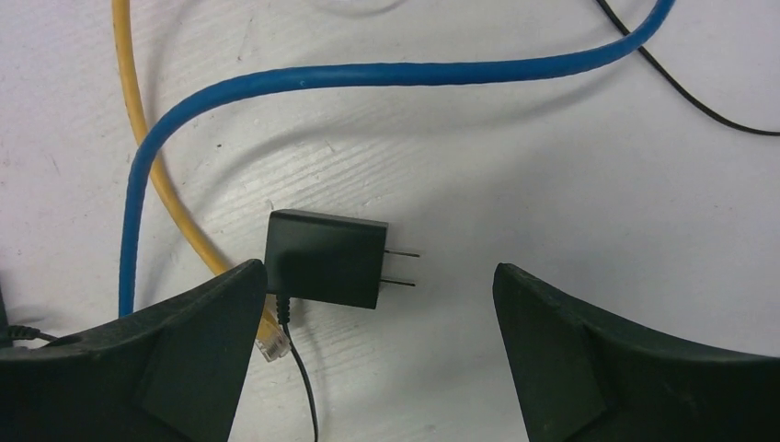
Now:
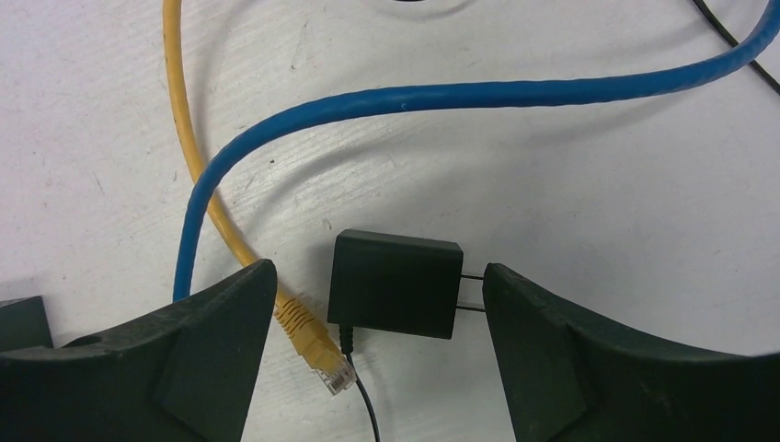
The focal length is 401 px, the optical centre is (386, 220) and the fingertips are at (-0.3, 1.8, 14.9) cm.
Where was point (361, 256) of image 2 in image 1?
[293, 230]
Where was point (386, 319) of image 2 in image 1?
[318, 290]
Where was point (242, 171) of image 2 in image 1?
[190, 153]
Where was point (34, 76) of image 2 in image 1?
out of view
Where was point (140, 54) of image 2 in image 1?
[96, 43]
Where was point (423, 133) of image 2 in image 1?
[358, 121]
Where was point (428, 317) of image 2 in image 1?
[355, 289]
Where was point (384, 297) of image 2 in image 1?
[315, 269]
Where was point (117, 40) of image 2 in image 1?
[74, 30]
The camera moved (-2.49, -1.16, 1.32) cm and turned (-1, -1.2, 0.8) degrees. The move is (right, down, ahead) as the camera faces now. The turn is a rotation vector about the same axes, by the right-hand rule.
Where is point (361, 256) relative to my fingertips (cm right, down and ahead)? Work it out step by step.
Same point in image 1: (293, 230)
Lens distortion: small
Without the rotation = (293, 230) rotated by (1, 1.2, -0.8) degrees = (302, 224)
Parallax in x = 302 - 361 = -59 px
Pixels from centre = 302 - 386 = -84 px
Depth = (focal length * move right - pixels from centre * move ahead) / parallax = (401 * (-2.49) - (-84) * 1.32) / (-59) = (-998.49 - (-110.88)) / (-59) = -887.61 / (-59) = 15.0 cm
Right of the camera = (x - centre x) * depth / focal length = (361 - 386) * 15.0 / 401 = -0.9 cm
Down from the camera = (y - centre y) * depth / focal length = (256 - 220) * 15.0 / 401 = 1.3 cm
Offset = (right, down, depth) - fingertips = (-0.9, 1.3, 15.0) - (-0.3, 1.8, 14.9) = (-0.6, -0.5, 0.1) cm
Between the fingers? yes
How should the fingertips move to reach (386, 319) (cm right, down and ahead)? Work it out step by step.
Same point in image 1: (318, 290)
Lens distortion: small
Without the rotation = (318, 290) rotated by (1, 1.2, -0.8) degrees = (328, 283)
Parallax in x = 328 - 386 = -58 px
Pixels from centre = 328 - 386 = -58 px
Depth = (focal length * move right - pixels from centre * move ahead) / parallax = (401 * (-2.49) - (-58) * 1.32) / (-58) = (-998.49 - (-76.56)) / (-58) = -921.93 / (-58) = 15.9 cm
Right of the camera = (x - centre x) * depth / focal length = (386 - 386) * 15.9 / 401 = 0.0 cm
Down from the camera = (y - centre y) * depth / focal length = (319 - 220) * 15.9 / 401 = 3.9 cm
Offset = (right, down, depth) - fingertips = (0.0, 3.9, 15.9) - (-0.3, 1.8, 14.9) = (0.3, 2.1, 1.0) cm
Between the fingers? no
